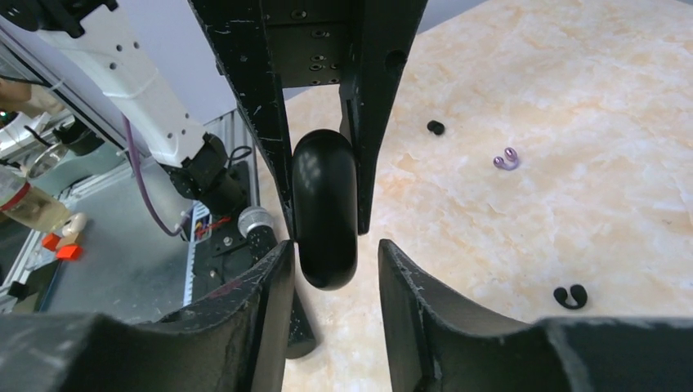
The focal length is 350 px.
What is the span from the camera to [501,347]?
4.3 centimetres

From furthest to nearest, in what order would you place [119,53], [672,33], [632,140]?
1. [672,33]
2. [632,140]
3. [119,53]

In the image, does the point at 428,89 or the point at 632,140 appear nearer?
the point at 632,140

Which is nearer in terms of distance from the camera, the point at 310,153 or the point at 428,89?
the point at 310,153

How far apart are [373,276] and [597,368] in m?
0.406

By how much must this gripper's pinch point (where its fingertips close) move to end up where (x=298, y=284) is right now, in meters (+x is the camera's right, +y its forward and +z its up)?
(-0.059, 0.313, -0.092)

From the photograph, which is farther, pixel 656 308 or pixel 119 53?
pixel 119 53

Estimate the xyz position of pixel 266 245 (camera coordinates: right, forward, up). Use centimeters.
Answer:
(-10.9, 48.1, -6.4)

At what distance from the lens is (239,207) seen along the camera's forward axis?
58.0cm

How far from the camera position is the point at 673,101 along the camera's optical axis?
1.377ft

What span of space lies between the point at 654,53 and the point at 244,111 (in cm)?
59.6

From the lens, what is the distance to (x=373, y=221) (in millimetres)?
480

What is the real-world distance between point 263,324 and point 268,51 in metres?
0.082

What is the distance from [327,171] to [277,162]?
2.7 centimetres

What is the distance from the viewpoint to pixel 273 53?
0.149 metres

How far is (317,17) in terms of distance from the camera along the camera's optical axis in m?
0.131

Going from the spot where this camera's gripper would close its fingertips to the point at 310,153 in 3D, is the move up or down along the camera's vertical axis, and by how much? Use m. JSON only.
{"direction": "up", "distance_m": 0.036}

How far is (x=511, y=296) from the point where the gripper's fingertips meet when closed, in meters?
0.280

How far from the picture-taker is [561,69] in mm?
520

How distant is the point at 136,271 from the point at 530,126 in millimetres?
655

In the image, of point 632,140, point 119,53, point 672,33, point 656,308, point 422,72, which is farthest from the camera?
point 422,72

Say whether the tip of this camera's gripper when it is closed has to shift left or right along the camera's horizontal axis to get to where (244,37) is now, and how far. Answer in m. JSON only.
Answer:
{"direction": "left", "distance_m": 0.027}

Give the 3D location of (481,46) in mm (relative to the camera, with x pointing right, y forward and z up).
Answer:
(239, 622, 268)

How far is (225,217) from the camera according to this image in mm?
574

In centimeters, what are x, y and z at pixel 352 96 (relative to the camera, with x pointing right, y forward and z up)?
(0.2, 14.1, 4.0)

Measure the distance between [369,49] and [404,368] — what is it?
9.7 cm

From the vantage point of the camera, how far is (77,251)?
68.5cm
